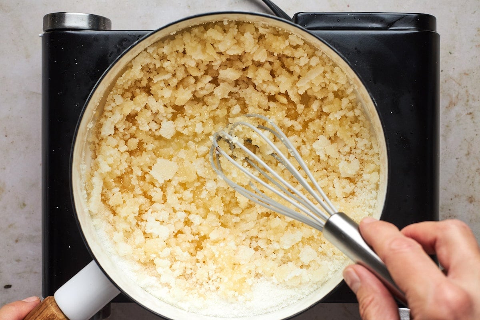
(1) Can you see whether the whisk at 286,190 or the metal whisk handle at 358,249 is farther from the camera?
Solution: the whisk
